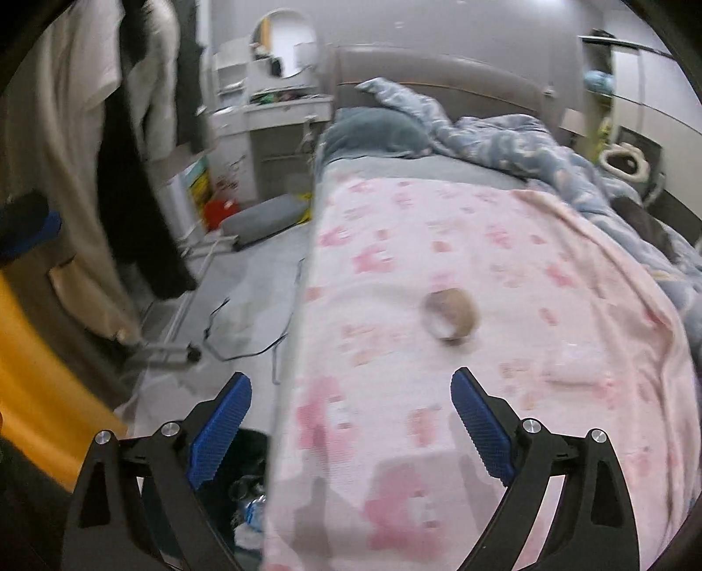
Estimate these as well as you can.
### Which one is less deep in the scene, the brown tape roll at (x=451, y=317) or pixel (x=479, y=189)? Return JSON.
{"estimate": "brown tape roll at (x=451, y=317)"}

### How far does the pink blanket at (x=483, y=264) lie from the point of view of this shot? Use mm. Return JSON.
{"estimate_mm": 317}

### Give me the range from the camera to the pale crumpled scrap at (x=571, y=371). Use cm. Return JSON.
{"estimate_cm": 18.4}

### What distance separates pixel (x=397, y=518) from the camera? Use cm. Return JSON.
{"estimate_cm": 11.8}

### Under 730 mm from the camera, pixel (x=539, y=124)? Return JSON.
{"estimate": false}

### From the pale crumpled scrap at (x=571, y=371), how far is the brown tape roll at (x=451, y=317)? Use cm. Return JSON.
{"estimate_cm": 13.9}

